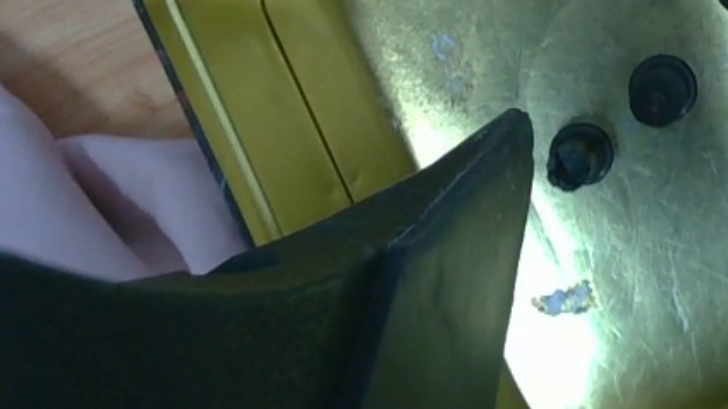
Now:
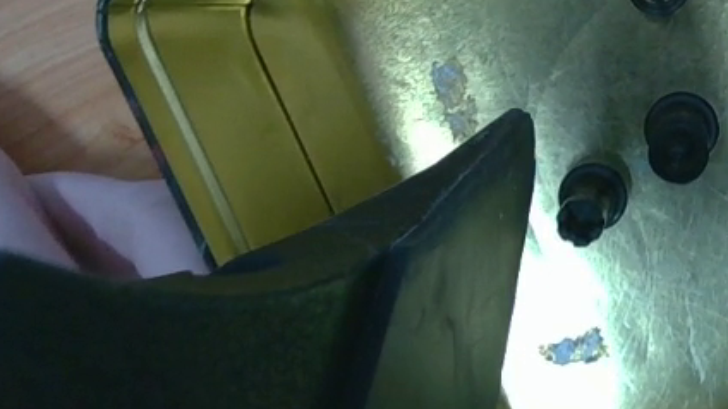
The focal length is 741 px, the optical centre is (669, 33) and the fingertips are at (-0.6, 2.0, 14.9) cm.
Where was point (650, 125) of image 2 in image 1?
[634, 84]
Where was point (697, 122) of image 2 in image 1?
[677, 81]
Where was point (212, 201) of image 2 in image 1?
[234, 155]
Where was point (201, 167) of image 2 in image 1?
[223, 121]
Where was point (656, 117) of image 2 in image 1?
[639, 77]
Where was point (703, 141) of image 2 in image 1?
[682, 97]
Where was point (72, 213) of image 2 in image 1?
[99, 173]
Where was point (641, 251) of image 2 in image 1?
[626, 206]
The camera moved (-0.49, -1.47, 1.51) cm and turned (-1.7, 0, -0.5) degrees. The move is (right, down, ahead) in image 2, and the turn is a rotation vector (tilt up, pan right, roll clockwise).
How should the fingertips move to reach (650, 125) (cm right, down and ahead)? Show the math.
In image 1: (634, 84)
Lens distortion: small
Without the rotation = (634, 84) rotated by (1.7, 0, 0.5) degrees = (634, 62)
Shift in y = 62 - 125 = -63 px
Pixels from centre = 62 - 33 = 29 px
Depth = (focal length · move down - pixels from centre · move ahead) / shift = (741 · (-1.47) - 29 · 1.51) / (-63) = (-1089.27 - 43.79) / (-63) = -1133.06 / (-63) = 18.0 cm
Right of the camera = (x - centre x) · depth / focal length = (650 - 669) · 18.0 / 741 = -0.5 cm
Down from the camera = (y - centre y) · depth / focal length = (125 - 33) · 18.0 / 741 = 2.2 cm
From the fingertips = (right, down, depth) - fingertips = (-0.5, 2.2, 18.0) - (-0.6, 2.0, 14.9) = (0.1, 0.2, 3.1) cm
Would the fingertips close on that exact spot? no
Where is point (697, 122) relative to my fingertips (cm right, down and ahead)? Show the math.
In image 1: (677, 81)
Lens distortion: small
Without the rotation = (677, 81) rotated by (1.7, 0, 0.5) degrees = (677, 59)
Shift in y = 59 - 122 = -63 px
Pixels from centre = 59 - 33 = 26 px
Depth = (focal length · move down - pixels from centre · move ahead) / shift = (741 · (-1.47) - 26 · 1.51) / (-63) = (-1089.27 - 39.26) / (-63) = -1128.53 / (-63) = 17.9 cm
Right of the camera = (x - centre x) · depth / focal length = (697 - 669) · 17.9 / 741 = 0.7 cm
Down from the camera = (y - centre y) · depth / focal length = (122 - 33) · 17.9 / 741 = 2.1 cm
From the fingertips = (right, down, depth) - fingertips = (0.7, 2.1, 17.9) - (-0.6, 2.0, 14.9) = (1.3, 0.1, 3.0) cm
Would the fingertips close on that exact spot? no
